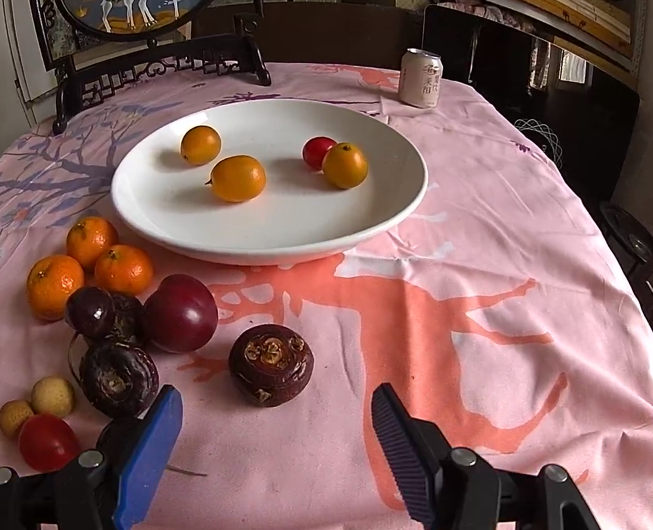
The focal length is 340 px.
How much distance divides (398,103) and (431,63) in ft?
0.285

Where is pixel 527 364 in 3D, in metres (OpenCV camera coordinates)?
(0.123, 0.055, 0.175)

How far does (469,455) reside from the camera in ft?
0.236

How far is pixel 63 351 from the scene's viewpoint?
6.14 inches

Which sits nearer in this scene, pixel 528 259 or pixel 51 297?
pixel 51 297

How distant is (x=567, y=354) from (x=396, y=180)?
0.601 ft

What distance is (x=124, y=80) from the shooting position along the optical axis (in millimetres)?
483

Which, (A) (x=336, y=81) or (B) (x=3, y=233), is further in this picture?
(A) (x=336, y=81)

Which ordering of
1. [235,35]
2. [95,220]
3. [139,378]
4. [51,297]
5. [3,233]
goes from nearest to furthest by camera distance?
1. [139,378]
2. [51,297]
3. [95,220]
4. [3,233]
5. [235,35]

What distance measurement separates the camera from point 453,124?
1.363 ft

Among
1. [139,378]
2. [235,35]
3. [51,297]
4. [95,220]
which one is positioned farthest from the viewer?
[235,35]

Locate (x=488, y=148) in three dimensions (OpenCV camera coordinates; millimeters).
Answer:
(206, -149, 381)

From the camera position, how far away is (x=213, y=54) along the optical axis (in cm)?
52.1

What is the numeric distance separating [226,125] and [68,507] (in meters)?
0.361

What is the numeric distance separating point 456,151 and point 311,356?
31.4 centimetres

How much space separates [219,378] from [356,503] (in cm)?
9.2

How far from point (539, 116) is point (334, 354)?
2.543 metres

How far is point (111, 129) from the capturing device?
15.53 inches

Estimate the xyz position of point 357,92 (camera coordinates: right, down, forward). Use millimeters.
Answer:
(57, -280, 506)

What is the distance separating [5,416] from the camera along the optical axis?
0.335 ft

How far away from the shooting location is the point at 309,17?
0.988 m

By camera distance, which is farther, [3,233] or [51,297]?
[3,233]

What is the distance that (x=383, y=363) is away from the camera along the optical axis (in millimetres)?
174
